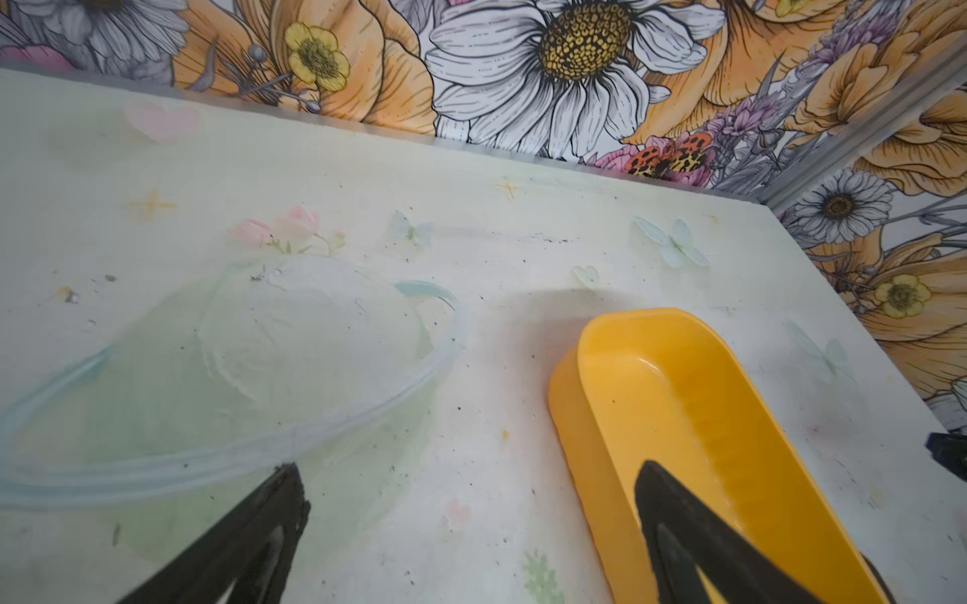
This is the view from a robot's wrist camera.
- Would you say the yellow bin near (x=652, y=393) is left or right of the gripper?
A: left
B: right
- B: right
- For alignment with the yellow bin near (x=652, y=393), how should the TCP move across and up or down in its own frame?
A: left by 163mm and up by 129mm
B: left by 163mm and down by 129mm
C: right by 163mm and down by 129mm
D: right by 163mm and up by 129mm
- C: right by 163mm and down by 129mm
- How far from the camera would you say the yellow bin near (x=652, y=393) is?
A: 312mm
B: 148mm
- A: 312mm
